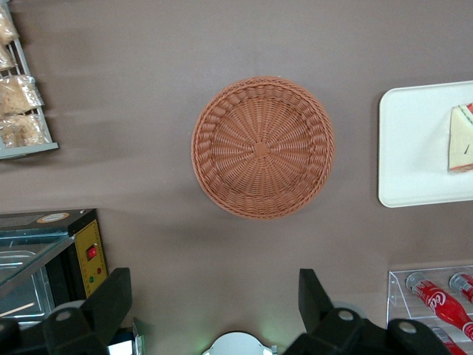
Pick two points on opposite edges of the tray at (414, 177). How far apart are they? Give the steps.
True size ≈ 26.4 cm
Edge pixels: (425, 86), (425, 203)
Apparent size = 203 - 86 = 117 px
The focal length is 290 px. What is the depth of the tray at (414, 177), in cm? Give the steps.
Distance from the camera = focal length * true size / apparent size = 290 * 26.4 / 117 = 65.4 cm
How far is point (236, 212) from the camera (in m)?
0.618
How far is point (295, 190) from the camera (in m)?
0.635
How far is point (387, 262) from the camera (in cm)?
70.2
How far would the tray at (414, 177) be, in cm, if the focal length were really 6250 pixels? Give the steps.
Distance from the camera = focal length * true size / apparent size = 6250 * 26.4 / 117 = 1410.3 cm
